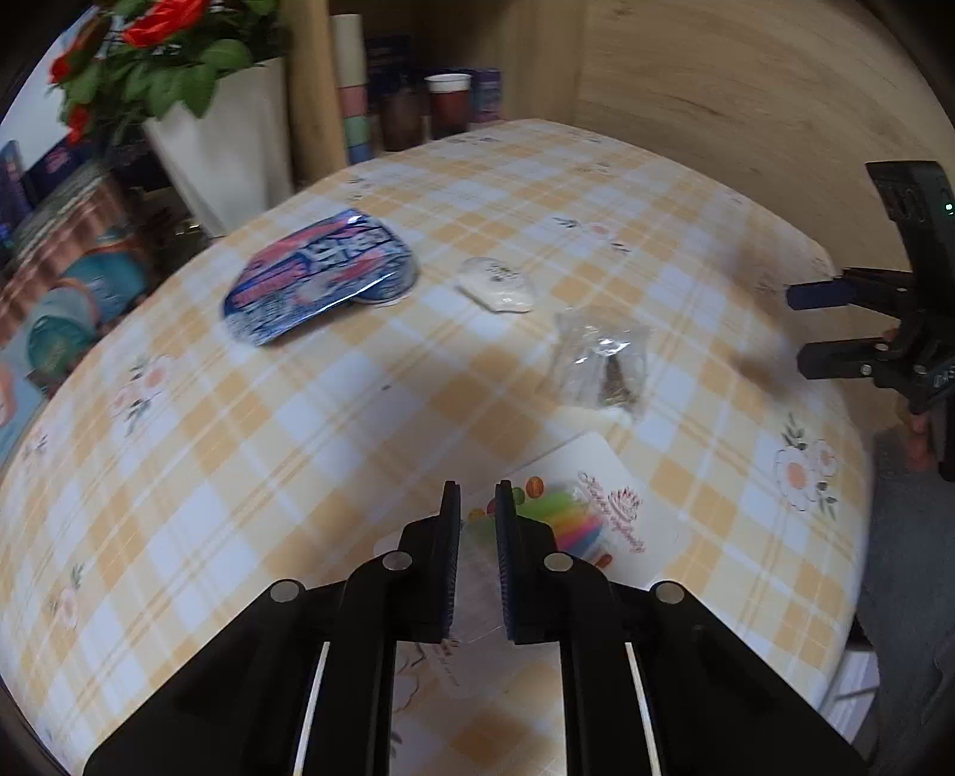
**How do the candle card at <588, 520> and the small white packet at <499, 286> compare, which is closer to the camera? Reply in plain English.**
When the candle card at <588, 520> and the small white packet at <499, 286> are compared by distance to the camera, the closer is the candle card.

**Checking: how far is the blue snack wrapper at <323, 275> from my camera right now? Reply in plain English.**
From the look of it, the blue snack wrapper at <323, 275> is 19.2 cm from the camera.

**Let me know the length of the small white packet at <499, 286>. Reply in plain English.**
The estimate for the length of the small white packet at <499, 286> is 4.8 cm.

